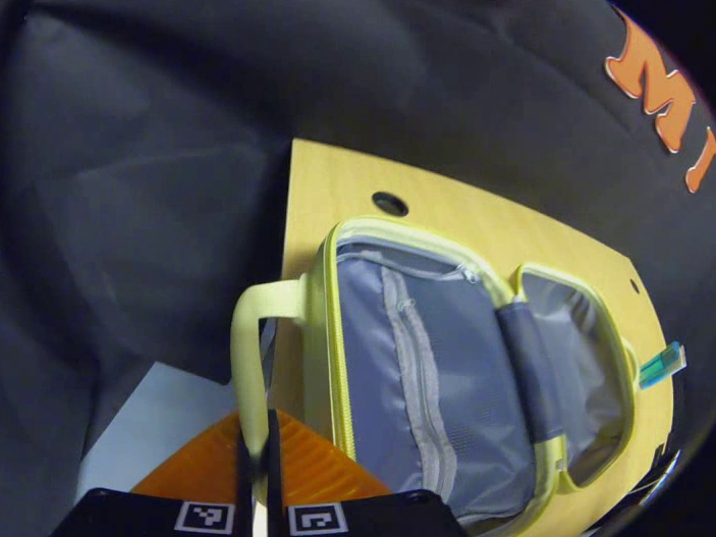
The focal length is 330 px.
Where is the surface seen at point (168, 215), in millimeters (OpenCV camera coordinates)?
(-299, -102, 453)

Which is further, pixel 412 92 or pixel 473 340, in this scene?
pixel 412 92

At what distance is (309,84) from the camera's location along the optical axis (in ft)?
1.284

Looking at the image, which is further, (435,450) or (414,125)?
(414,125)

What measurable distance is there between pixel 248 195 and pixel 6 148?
396mm

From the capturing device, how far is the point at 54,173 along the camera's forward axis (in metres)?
0.280

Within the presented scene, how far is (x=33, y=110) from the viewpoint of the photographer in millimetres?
203

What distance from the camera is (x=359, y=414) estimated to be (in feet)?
0.582

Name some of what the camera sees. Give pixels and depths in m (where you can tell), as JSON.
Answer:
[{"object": "open suitcase", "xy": [457, 363], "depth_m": 0.234}, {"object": "suitcase handle", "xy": [252, 351]}]

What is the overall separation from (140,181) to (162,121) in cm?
11.2

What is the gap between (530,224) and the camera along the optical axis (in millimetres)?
585

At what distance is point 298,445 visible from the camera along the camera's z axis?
0.103m

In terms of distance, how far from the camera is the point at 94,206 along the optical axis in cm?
35.6

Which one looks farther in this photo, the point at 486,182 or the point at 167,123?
the point at 486,182

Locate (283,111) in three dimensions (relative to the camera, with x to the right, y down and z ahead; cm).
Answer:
(-9.6, -27.1, 43.4)

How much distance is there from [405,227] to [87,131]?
1.393ft

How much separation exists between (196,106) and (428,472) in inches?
21.11

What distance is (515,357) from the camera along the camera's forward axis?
0.259 metres
